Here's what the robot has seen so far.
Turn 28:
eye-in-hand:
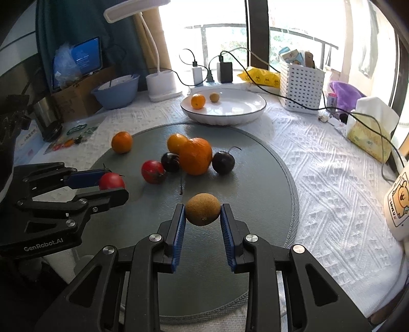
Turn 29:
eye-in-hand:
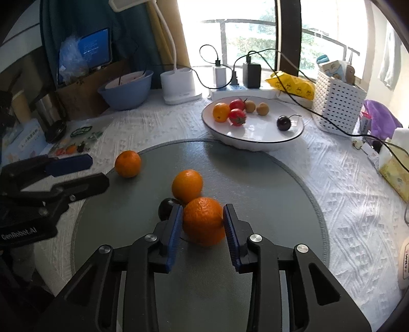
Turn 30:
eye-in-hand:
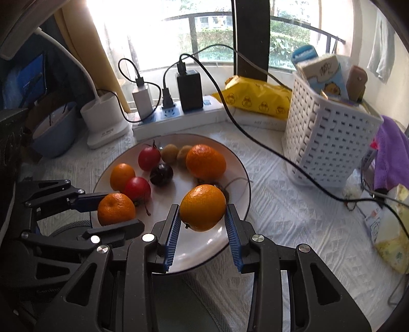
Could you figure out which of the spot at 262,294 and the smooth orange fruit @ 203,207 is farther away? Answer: The smooth orange fruit @ 203,207.
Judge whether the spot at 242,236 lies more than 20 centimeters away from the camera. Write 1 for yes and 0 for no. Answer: 0
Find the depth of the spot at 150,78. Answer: ~156.7 centimeters.
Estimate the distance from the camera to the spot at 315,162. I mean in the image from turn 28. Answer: ~19.2 centimeters.
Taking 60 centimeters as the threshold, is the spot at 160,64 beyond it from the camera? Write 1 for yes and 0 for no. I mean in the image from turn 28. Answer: 0
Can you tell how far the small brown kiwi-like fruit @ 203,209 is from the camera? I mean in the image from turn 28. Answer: ~11.0 centimeters.
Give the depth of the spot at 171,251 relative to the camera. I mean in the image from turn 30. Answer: ~8.0 centimeters.
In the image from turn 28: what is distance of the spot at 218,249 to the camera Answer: ~12.9 centimeters.
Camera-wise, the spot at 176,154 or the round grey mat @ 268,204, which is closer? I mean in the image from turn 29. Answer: The round grey mat @ 268,204.
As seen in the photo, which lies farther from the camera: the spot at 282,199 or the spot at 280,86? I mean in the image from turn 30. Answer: The spot at 280,86.
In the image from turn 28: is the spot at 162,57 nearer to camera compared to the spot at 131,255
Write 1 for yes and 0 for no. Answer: 0
